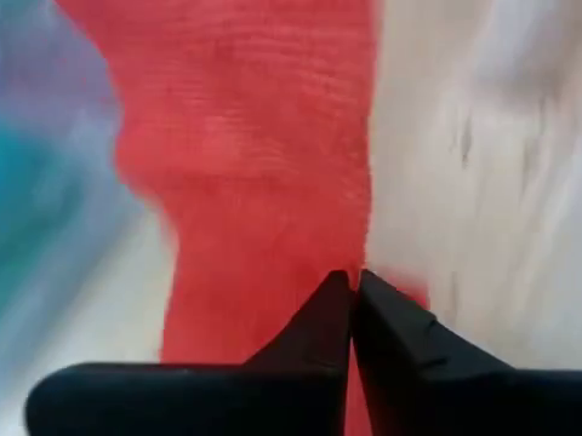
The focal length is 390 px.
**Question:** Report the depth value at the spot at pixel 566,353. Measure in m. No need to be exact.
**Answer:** About 0.11 m.

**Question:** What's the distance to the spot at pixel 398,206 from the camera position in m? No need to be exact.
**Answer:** About 0.14 m.

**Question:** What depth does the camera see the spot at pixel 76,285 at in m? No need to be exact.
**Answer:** About 0.17 m.

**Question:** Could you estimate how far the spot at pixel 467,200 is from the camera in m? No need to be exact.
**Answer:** About 0.13 m.

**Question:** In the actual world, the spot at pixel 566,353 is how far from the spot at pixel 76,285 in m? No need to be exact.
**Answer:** About 0.19 m.

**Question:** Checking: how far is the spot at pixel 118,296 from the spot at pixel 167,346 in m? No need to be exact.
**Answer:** About 0.04 m.

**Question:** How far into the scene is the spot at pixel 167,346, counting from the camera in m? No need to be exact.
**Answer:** About 0.15 m.

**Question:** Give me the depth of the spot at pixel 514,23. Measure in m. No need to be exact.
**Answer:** About 0.16 m.

